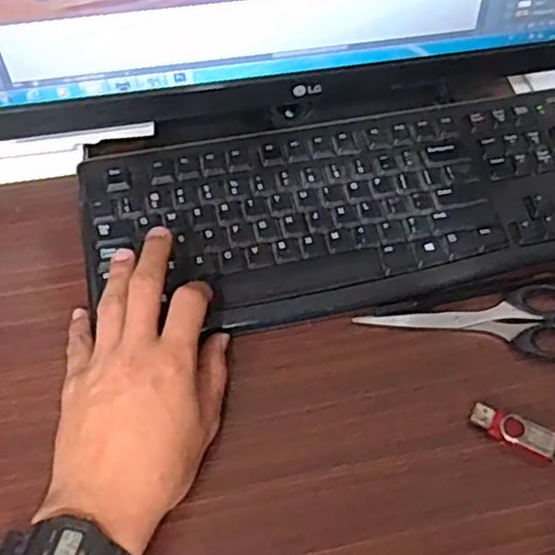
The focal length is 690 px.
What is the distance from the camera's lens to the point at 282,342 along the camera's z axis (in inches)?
17.96

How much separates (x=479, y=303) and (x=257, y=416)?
0.173 m

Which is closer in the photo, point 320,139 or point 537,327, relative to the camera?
point 537,327

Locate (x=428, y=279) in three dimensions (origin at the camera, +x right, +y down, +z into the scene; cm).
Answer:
(10.5, 0.1, 47.3)

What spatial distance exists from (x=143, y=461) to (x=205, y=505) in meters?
0.052

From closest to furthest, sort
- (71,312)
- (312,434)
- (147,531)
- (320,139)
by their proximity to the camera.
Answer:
(147,531) → (312,434) → (71,312) → (320,139)

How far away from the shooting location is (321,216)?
48.8 cm

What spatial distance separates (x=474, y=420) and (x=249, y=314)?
0.159 meters

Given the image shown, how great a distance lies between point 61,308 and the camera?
1.552 ft

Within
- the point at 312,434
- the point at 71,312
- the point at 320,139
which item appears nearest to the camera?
the point at 312,434

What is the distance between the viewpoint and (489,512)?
0.397m

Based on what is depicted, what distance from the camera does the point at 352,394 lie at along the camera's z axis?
1.437ft

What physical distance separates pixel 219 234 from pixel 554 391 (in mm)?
246

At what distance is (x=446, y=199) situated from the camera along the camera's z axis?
19.56 inches

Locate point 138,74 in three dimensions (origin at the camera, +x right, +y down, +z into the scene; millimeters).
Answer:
(-90, -133, 448)

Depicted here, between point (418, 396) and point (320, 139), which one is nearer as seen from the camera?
point (418, 396)

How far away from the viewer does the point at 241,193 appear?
0.496m

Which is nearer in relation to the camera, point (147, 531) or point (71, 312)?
point (147, 531)

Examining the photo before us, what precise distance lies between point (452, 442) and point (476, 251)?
0.138 m

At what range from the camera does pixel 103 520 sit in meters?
0.353

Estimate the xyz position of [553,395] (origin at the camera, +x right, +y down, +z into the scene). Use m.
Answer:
(0.177, 0.076, 0.434)

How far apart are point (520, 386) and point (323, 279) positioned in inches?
5.75

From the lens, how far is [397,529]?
389 millimetres
